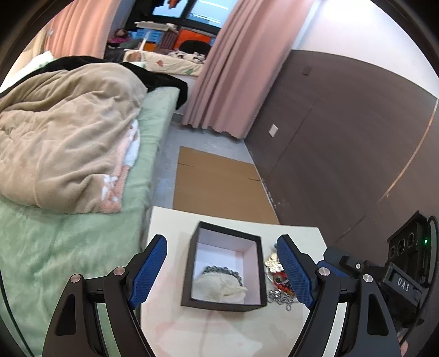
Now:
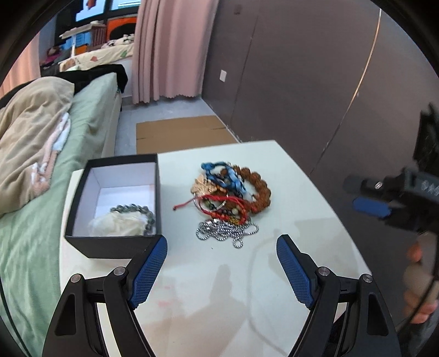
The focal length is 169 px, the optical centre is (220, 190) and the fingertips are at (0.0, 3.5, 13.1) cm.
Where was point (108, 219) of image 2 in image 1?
[216, 282]
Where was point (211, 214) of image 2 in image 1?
[279, 286]
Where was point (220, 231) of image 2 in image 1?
[281, 298]
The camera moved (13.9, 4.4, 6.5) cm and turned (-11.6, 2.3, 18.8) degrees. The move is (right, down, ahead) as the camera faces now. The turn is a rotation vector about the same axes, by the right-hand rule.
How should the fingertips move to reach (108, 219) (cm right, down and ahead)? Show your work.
Same point in image 1: (216, 282)
Lens distortion: too large to triangulate
Depth ≈ 15.3 cm
Right of the camera ≈ -12.2 cm
Down from the camera ≈ 3.1 cm
Offset = (right, down, depth) - fingertips = (-12.2, 3.1, 15.3) - (0.0, 3.5, 13.1) = (-12.2, -0.4, 2.2) cm
Is that point where the fingertips would close? no
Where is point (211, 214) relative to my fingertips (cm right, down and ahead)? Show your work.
Same point in image 1: (279, 286)
Lens distortion: too large to triangulate
Depth ≈ 20.6 cm
Right of the camera = (x - centre x) * depth / focal length = (211 - 220) * 20.6 / 169 = -1.1 cm
Down from the camera = (y - centre y) * depth / focal length = (214 - 190) * 20.6 / 169 = 2.9 cm
Offset = (right, down, depth) - fingertips = (-1.1, 2.9, 20.6) - (0.0, 3.5, 13.1) = (-1.1, -0.6, 7.5) cm
Is that point where the fingertips would close? no
